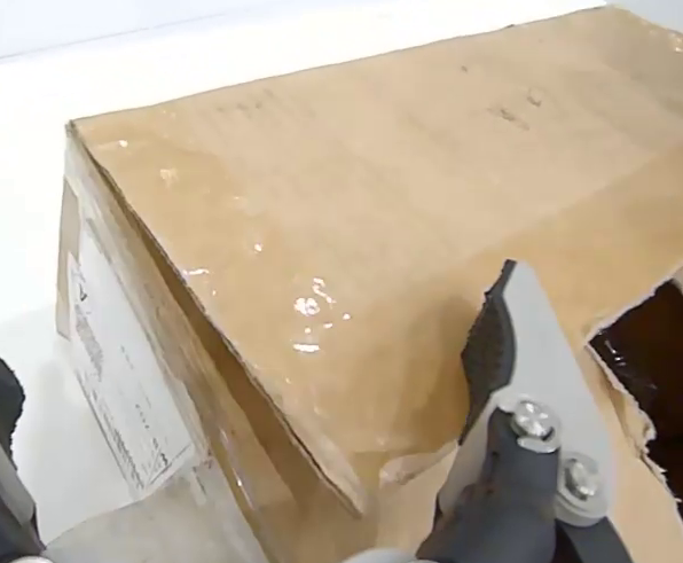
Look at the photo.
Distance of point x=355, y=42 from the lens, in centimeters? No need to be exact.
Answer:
Estimated at 47 cm.
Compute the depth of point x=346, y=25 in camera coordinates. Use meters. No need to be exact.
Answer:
It's 0.48 m away.
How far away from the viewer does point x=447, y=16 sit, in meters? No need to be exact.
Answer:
About 0.55 m.
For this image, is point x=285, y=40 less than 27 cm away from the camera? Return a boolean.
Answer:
false
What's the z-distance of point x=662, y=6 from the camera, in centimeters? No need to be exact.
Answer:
I'd estimate 252 cm.
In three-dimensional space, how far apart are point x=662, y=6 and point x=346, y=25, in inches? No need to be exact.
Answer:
The distance is about 104 in.
